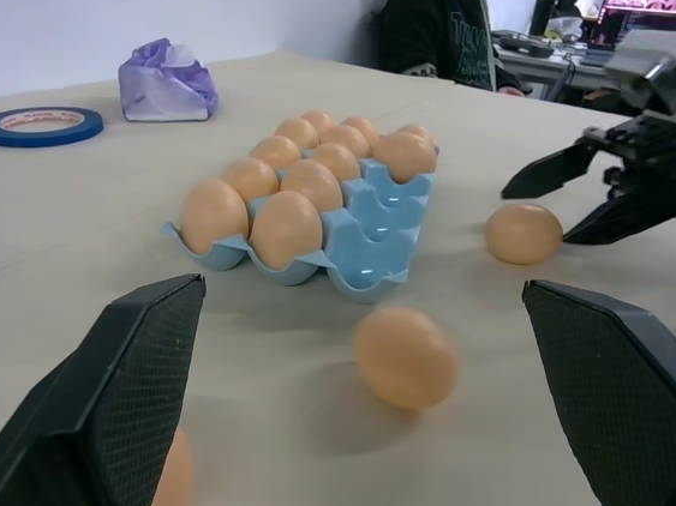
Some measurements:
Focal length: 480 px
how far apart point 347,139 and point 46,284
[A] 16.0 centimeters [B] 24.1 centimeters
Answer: [B] 24.1 centimeters
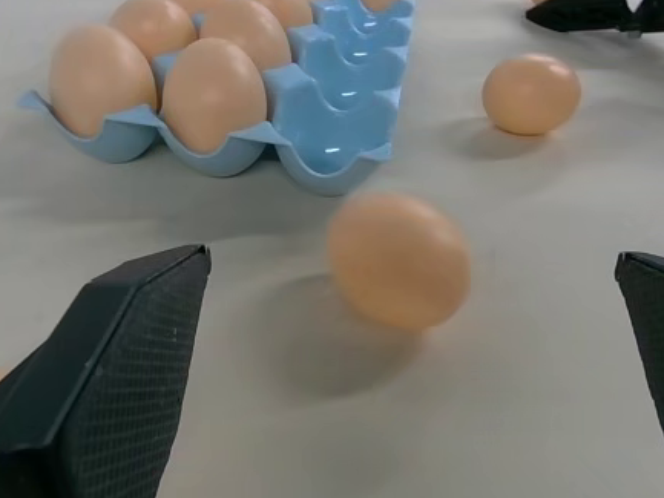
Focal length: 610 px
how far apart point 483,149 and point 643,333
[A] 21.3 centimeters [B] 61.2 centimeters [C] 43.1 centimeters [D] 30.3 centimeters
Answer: [A] 21.3 centimeters
